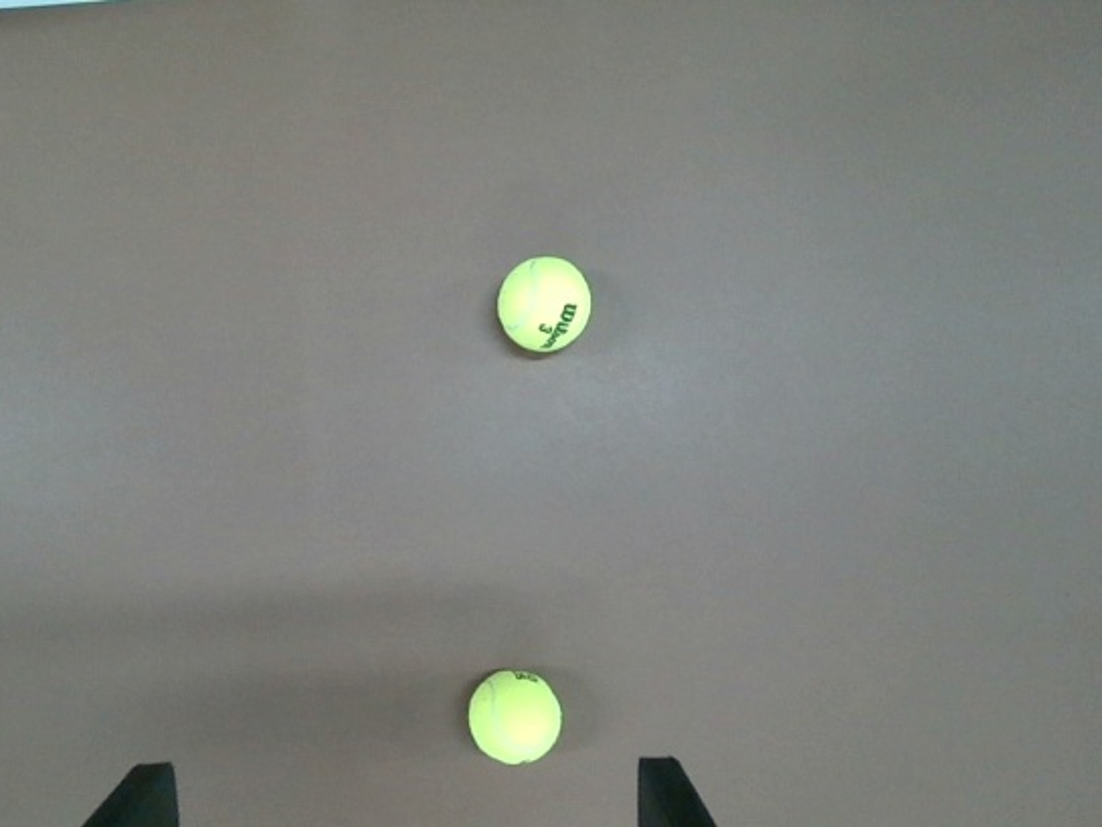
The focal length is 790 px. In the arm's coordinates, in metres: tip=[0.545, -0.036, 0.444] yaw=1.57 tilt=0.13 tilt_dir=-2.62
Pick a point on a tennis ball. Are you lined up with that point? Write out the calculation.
Tennis ball: pixel (542, 304)
Where the gripper would land: (477, 560)
Offset right in the picture ≈ 0.050 m
Offset up in the picture ≈ 0.187 m
Picture right, in the arm's axes = (cos(yaw), sin(yaw)) = (cos(1.57), sin(1.57)) = (0.001, 1.000)
Picture up, in the arm's axes = (-sin(yaw), cos(yaw)) = (-1.000, 0.001)
Move = offset right × picture right + offset up × picture up = 0.050 × (0.001, 1.000) + 0.187 × (-1.000, 0.001) = (-0.187, 0.050) m
New position = tip + move = (0.545, -0.036) + (-0.187, 0.050) = (0.358, 0.014) m
Distance to move = √((-0.187)² + 0.050²) = 0.194 m
Lined up (within 0.02 m)? 0.194 ≥ 0.02, so no
